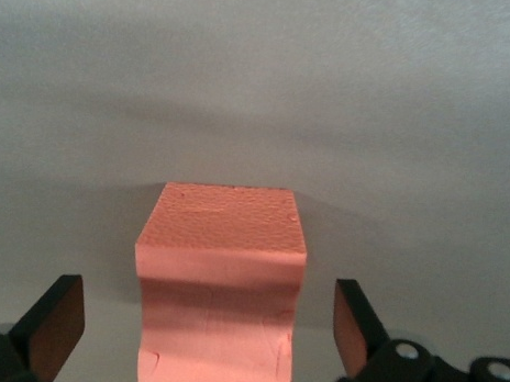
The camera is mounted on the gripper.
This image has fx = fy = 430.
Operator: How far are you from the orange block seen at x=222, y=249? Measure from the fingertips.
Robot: 3.3 cm
